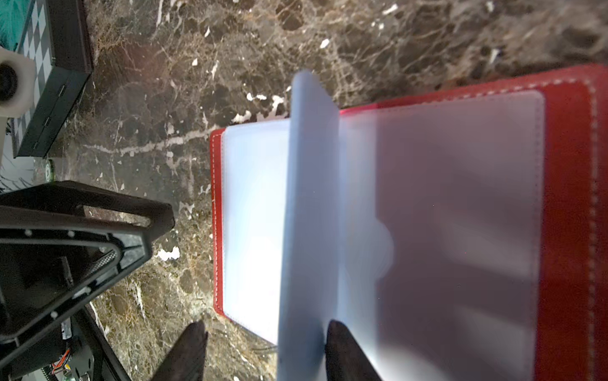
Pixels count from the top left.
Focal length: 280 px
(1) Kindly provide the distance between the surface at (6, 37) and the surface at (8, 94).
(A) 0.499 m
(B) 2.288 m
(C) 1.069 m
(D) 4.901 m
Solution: A
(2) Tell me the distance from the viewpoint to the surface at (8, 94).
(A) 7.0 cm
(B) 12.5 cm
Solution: B
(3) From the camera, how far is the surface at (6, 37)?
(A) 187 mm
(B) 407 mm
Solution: B
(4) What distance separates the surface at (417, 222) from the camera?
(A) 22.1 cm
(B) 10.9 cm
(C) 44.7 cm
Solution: B
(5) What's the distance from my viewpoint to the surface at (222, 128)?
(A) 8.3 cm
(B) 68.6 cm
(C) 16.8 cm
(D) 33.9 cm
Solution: C
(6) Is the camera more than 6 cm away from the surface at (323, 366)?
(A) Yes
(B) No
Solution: A
